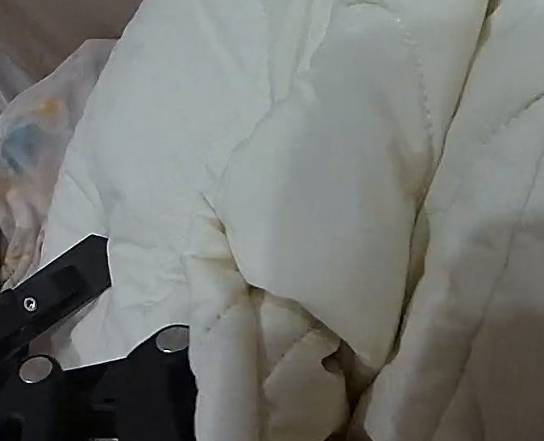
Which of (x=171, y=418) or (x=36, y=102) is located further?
(x=36, y=102)

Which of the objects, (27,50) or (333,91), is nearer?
(333,91)

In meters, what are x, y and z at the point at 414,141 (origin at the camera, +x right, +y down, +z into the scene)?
(0.025, -0.014, 0.084)

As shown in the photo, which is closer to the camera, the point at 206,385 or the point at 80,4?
the point at 206,385

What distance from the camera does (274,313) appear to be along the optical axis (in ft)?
0.276

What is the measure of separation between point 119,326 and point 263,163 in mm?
87

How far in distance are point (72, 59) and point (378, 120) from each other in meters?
0.754

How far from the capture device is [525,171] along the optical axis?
74 mm

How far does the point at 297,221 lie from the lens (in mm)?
84

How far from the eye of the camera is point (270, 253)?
0.084 metres

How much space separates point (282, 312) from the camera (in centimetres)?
8.4

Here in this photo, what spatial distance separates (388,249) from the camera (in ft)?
0.270

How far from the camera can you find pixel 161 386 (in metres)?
0.080

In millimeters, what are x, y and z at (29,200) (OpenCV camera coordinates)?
(-357, -11, 670)

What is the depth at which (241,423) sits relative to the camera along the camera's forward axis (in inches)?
2.86

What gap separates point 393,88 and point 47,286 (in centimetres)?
15.5

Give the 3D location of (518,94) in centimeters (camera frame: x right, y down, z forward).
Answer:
(4.3, -2.2, 7.8)

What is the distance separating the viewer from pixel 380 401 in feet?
0.254

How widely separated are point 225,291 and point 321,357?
0.78 inches

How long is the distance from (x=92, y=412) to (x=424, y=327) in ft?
0.200
